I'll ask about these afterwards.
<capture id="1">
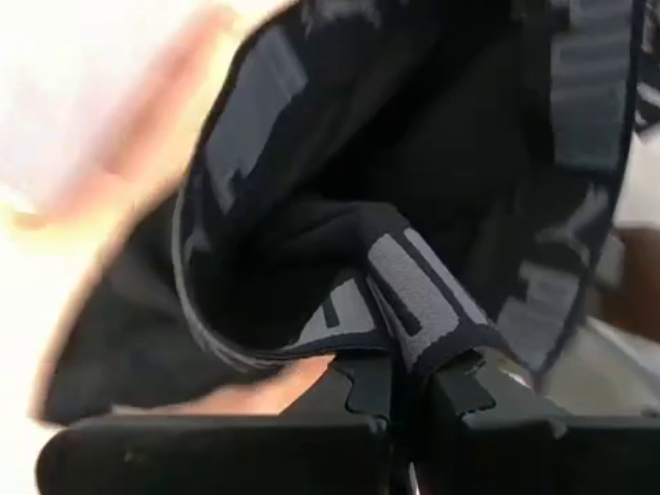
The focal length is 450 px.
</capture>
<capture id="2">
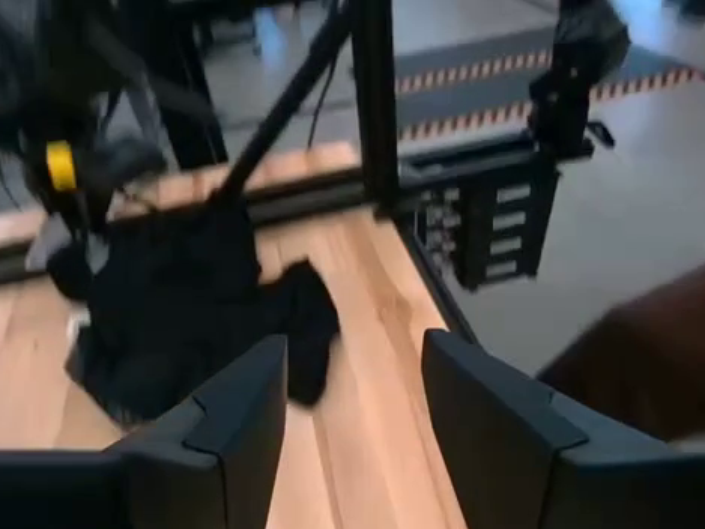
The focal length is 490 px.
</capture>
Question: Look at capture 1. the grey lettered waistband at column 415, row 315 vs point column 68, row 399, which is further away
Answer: Point column 68, row 399 is further.

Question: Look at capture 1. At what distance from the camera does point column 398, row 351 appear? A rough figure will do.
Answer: Point column 398, row 351 sits about 85 mm away.

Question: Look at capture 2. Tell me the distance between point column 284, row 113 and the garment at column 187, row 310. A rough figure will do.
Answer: It's about 229 mm.

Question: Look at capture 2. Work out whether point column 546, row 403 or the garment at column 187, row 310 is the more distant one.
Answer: My answer is the garment at column 187, row 310.

